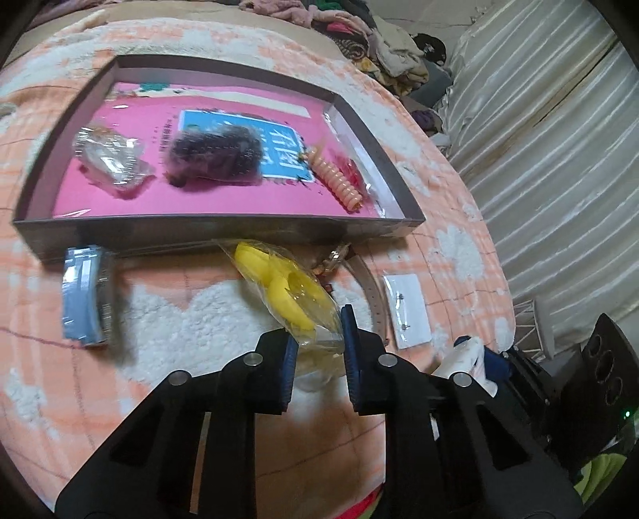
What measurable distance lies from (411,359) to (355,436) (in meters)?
0.08

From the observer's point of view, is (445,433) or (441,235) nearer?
(445,433)

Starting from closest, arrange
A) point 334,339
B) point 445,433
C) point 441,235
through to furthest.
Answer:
point 445,433, point 334,339, point 441,235

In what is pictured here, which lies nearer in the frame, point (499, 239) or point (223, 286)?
point (223, 286)

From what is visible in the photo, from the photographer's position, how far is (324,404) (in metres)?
0.13

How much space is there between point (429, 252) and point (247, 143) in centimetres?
22.0

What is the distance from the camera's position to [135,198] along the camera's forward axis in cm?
12.2

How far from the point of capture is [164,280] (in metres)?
0.12

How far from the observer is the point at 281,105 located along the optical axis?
26.4 cm

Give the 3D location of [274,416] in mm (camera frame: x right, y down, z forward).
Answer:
(-25, 90, 114)

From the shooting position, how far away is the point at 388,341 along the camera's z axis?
17.8 cm

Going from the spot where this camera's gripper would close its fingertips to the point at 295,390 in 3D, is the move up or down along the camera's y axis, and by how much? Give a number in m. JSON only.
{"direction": "down", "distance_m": 0.045}

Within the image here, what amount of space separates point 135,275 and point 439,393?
149 millimetres

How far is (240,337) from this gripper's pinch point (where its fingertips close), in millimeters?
46

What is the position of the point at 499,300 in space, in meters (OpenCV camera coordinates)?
(0.320, 0.081, 0.345)

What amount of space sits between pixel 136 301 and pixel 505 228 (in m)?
1.65

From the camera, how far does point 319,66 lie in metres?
0.49

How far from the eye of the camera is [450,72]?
1.32 m

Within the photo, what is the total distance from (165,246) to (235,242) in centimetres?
4.0

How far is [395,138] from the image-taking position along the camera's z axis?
1.378 feet

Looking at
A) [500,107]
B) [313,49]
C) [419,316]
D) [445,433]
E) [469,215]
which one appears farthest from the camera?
[500,107]

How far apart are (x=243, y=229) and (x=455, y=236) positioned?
324 mm

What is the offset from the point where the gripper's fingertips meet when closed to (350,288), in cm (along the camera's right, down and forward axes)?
(2.4, -0.9, 5.6)

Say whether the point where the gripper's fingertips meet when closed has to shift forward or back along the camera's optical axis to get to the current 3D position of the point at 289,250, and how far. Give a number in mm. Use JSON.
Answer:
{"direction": "forward", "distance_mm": 36}

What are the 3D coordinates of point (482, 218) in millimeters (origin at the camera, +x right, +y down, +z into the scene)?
(361, -78, 454)

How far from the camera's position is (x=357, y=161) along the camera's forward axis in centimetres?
27.5

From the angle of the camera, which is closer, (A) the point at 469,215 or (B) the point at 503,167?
(A) the point at 469,215
